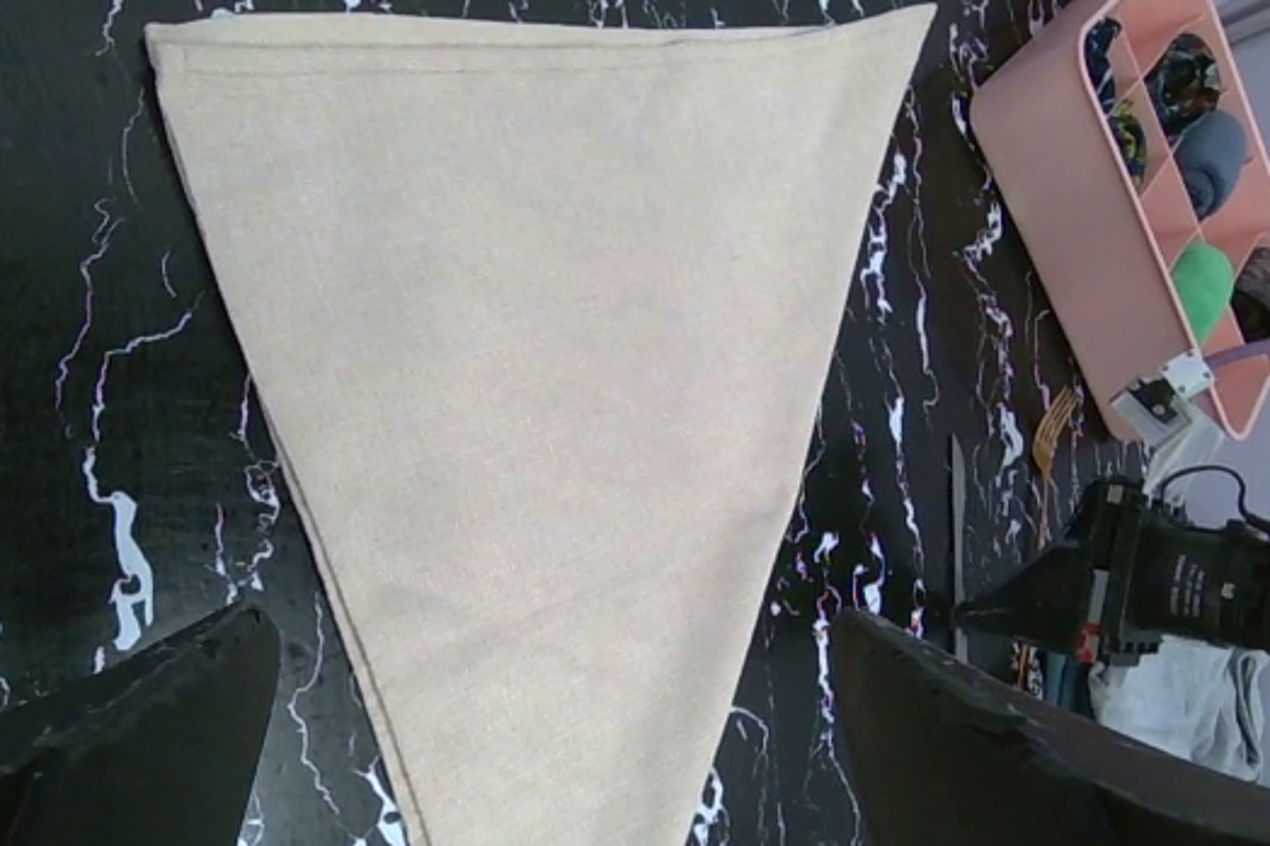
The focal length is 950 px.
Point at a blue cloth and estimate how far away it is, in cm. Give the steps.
Position in the image: (1210, 153)
Opposite edges: (1201, 120), (1229, 195)
Size in pixels = √((1229 - 1201)² + (195 - 120)²) = 80 px
Actual size ≈ 5.8 cm
Distance from the camera = focal length × actual size / size in pixels = 950 × 5.8 / 80 = 68.9 cm
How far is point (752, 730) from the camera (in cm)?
47.4
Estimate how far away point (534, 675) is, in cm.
40.1
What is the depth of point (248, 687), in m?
0.13
